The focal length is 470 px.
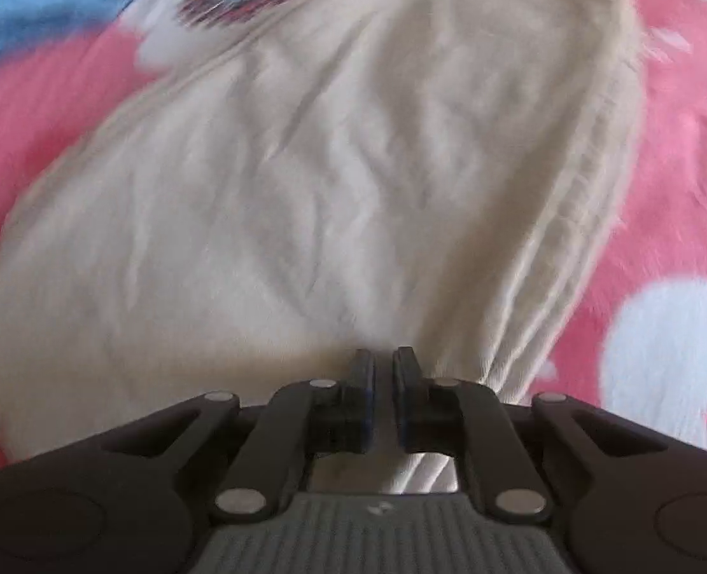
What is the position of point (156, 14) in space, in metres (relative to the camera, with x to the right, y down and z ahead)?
(-0.189, -0.253, 0.373)

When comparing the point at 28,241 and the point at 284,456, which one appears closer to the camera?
the point at 284,456

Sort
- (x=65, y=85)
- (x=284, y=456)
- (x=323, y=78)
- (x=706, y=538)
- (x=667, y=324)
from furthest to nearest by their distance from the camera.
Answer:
(x=65, y=85) > (x=323, y=78) > (x=667, y=324) > (x=284, y=456) > (x=706, y=538)

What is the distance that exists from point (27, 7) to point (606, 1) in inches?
20.34

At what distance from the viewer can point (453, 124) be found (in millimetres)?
206

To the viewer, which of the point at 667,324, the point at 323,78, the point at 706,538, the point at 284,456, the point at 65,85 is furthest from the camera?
the point at 65,85

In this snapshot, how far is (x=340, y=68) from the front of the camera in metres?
0.23

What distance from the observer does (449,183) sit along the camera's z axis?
189 mm

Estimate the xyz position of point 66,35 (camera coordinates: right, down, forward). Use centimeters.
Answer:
(-29.0, -24.4, 36.7)

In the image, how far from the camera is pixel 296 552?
0.05 meters

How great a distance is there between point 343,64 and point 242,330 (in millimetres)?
151

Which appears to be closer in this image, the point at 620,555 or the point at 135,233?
the point at 620,555

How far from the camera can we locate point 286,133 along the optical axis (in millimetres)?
212

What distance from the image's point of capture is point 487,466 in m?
0.07

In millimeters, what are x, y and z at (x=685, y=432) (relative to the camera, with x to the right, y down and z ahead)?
(124, 57, 144)

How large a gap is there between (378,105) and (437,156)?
44mm

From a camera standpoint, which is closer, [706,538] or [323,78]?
[706,538]

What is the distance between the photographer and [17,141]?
0.931ft

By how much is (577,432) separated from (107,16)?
0.50 m

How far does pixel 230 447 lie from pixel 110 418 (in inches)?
4.35

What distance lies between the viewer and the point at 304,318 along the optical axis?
0.17m

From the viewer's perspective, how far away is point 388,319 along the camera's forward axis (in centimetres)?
16.0

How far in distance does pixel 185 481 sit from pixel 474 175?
0.16 meters
